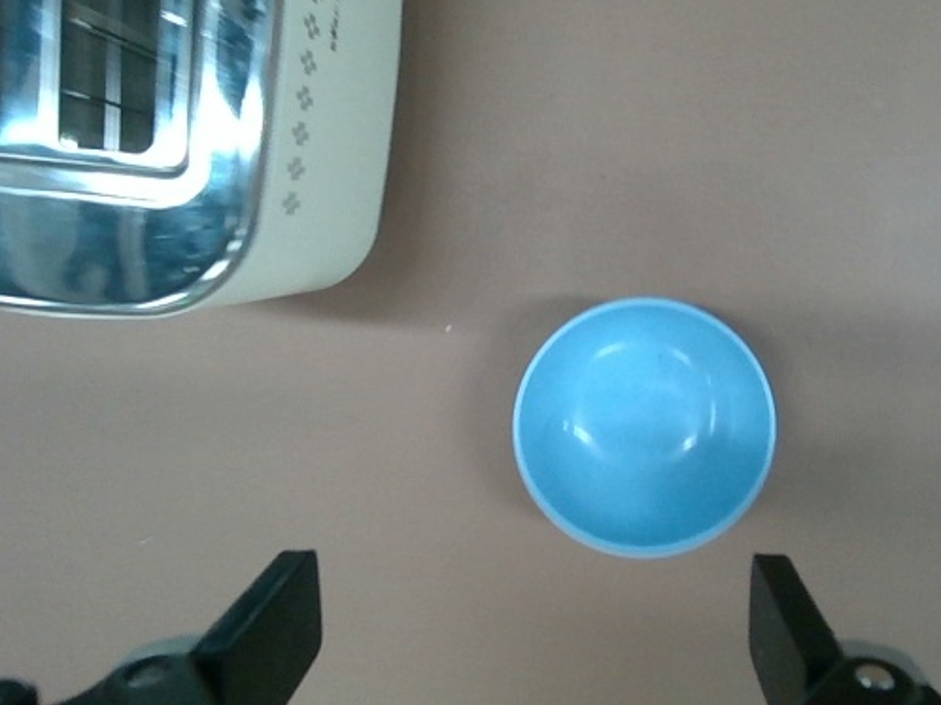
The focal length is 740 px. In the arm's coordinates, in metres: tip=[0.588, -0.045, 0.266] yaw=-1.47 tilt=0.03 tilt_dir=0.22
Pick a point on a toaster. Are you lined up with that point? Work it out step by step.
Toaster: at (186, 19)
Going straight down, the gripper lands at: (564, 403)
Error right in the picture ≈ -0.118 m
Error up in the picture ≈ 0.160 m
Picture right, in the arm's axes = (cos(yaw), sin(yaw)) = (cos(-1.47), sin(-1.47)) = (0.101, -0.995)
Picture up, in the arm's axes = (-sin(yaw), cos(yaw)) = (0.995, 0.101)
Move = error right × picture right + error up × picture up = -0.118 × (0.101, -0.995) + 0.160 × (0.995, 0.101) = (0.147, 0.134) m
Goal = tip + move = (0.588, -0.045) + (0.147, 0.134) = (0.735, 0.089) m
Length of the move = √(0.147² + 0.134²) = 0.199 m
Lined up (within 0.02 m)? 0.199 ≥ 0.02, so no
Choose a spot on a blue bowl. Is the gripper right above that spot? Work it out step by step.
Blue bowl: at (643, 426)
Going straight down, the gripper lands at: (564, 403)
Error right in the picture ≈ 0.045 m
Error up in the picture ≈ -0.015 m
Picture right, in the arm's axes = (cos(yaw), sin(yaw)) = (cos(-1.47), sin(-1.47)) = (0.101, -0.995)
Picture up, in the arm's axes = (-sin(yaw), cos(yaw)) = (0.995, 0.101)
Move = error right × picture right + error up × picture up = 0.045 × (0.101, -0.995) + (-0.015) × (0.995, 0.101) = (-0.010, -0.046) m
Goal = tip + move = (0.588, -0.045) + (-0.010, -0.046) = (0.578, -0.091) m
Length of the move = √((-0.010)² + (-0.046)²) = 0.047 m
Lined up (within 0.02 m)? 0.047 ≥ 0.02, so no
